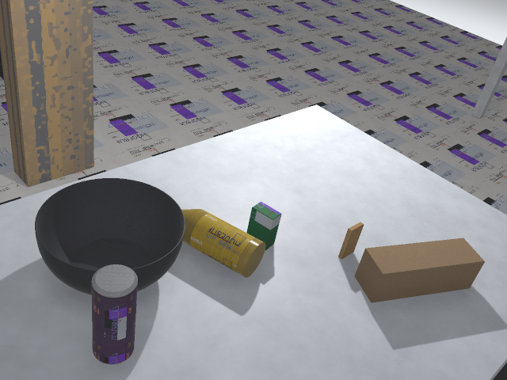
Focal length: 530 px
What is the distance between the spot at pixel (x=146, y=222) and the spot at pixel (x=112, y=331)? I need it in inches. 10.0
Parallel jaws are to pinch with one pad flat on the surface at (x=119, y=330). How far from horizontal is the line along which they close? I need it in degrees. 0
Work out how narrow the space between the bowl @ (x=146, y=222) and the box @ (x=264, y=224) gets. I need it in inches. 5.2
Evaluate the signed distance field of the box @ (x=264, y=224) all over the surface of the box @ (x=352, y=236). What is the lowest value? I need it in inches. 4.5
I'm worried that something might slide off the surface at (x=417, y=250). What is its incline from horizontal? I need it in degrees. 0
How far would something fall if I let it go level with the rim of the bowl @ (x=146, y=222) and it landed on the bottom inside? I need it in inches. 3.5
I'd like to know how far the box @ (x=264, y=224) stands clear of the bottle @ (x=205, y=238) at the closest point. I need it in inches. 1.3
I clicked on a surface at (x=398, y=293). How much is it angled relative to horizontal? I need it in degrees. 90
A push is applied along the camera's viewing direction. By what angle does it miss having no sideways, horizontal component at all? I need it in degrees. 55
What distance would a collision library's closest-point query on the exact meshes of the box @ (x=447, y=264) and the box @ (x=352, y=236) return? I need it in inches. 1.6
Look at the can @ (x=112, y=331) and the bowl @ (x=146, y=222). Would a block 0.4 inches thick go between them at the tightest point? Yes
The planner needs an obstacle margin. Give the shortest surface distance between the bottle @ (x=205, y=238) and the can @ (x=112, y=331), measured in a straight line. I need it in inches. 7.3
